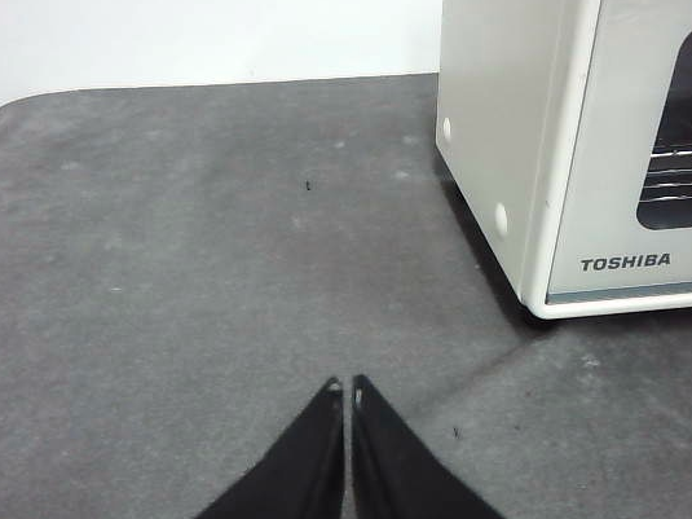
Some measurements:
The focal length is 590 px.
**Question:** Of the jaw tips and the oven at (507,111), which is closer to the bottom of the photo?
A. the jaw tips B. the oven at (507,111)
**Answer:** A. the jaw tips

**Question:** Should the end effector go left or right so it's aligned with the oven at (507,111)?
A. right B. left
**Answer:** A. right

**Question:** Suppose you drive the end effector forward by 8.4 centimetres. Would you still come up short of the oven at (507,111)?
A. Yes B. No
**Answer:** A. Yes

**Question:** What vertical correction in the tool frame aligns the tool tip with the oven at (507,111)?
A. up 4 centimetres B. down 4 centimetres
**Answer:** A. up 4 centimetres

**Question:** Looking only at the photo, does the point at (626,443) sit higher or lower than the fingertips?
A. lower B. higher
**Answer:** A. lower

